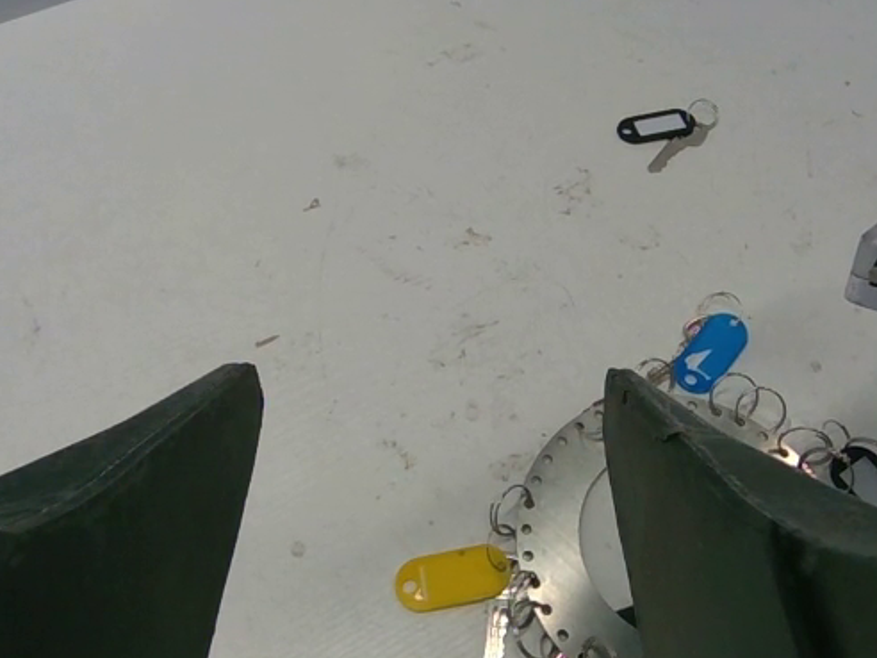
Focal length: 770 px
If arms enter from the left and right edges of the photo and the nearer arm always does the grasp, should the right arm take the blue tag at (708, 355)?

yes

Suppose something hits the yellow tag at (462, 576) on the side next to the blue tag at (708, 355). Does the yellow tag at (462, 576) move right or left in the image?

left

